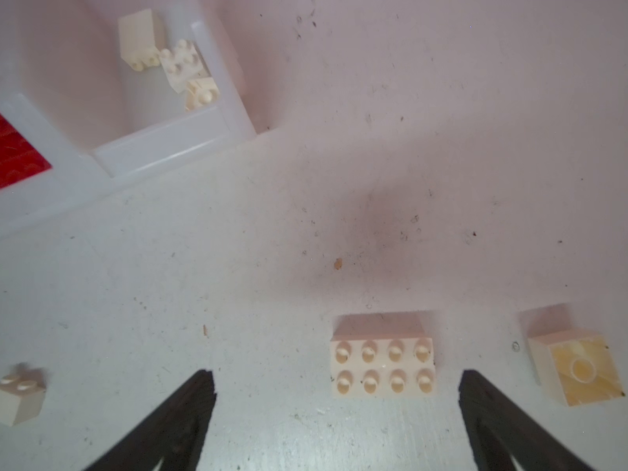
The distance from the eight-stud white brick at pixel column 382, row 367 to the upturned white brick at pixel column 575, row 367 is 10.6 cm.
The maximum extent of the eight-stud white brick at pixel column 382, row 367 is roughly 6.3 cm.
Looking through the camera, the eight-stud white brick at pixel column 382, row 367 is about 16.1 cm away.
